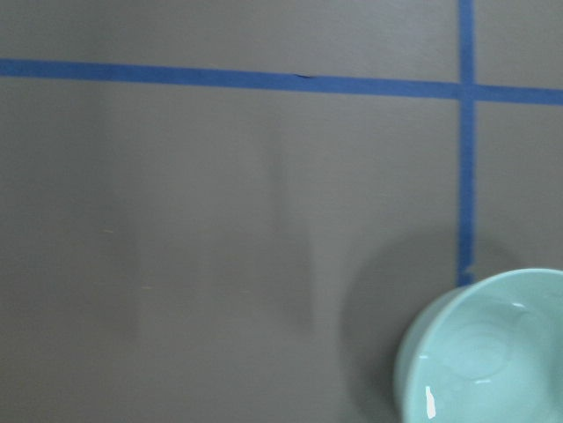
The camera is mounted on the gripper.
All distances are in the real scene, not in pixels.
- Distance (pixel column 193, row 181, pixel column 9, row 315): 0.119 m
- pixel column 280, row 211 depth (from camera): 0.228 m
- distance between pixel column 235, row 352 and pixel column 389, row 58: 0.189 m
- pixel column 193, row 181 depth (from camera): 0.226 m
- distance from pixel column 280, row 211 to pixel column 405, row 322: 0.095 m
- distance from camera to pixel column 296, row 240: 0.228 m
